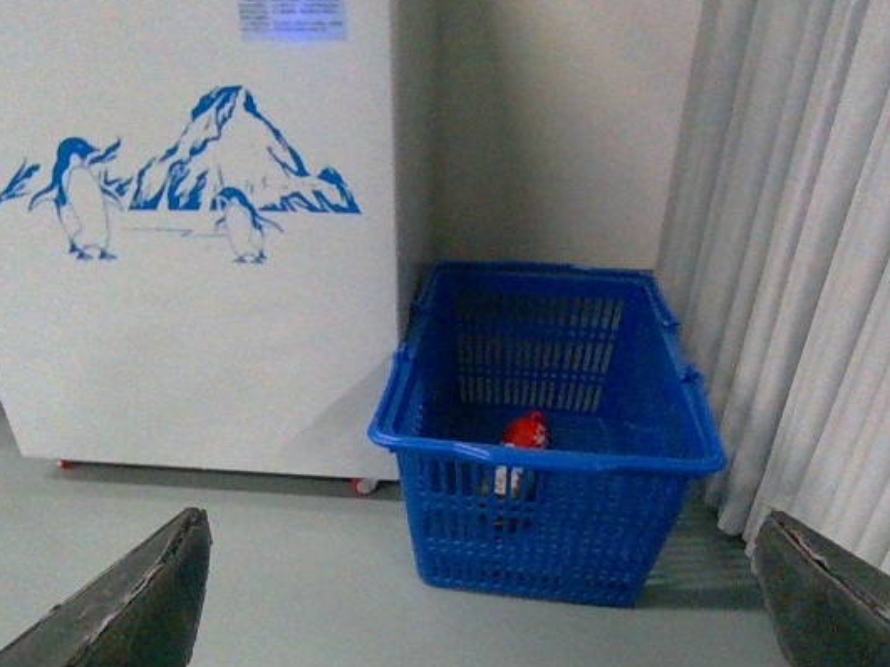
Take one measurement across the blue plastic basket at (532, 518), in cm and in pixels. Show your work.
Actual size: about 32.2 cm
Edge pixels: (373, 416), (721, 448)
Size in the image = sqrt((721 - 373)^2 + (448 - 416)^2) = 349 px
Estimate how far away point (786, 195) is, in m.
0.672
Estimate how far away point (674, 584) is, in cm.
78.2
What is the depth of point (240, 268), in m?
0.723
